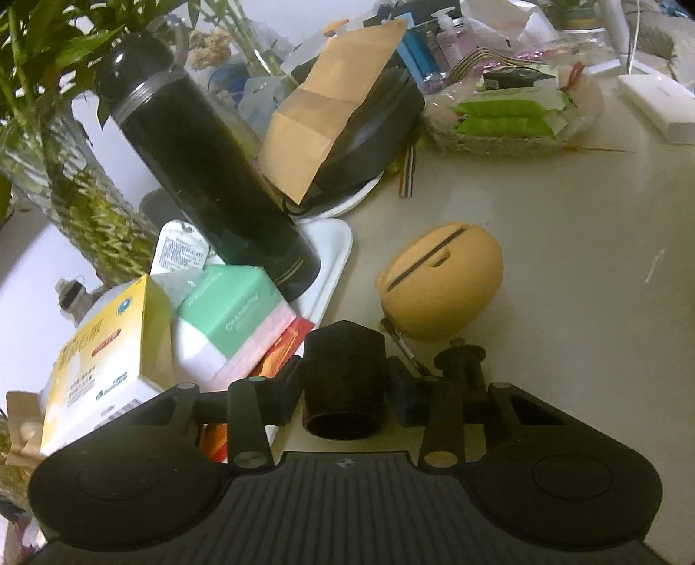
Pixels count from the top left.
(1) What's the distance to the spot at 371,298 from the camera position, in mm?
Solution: 219 mm.
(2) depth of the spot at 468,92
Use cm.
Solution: 34.1 cm.
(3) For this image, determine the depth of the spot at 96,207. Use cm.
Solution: 23.0 cm.
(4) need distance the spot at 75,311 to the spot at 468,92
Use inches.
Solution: 29.8 in.
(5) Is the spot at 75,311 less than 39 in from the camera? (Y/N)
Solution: Y.
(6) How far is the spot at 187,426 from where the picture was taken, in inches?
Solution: 2.9 in.
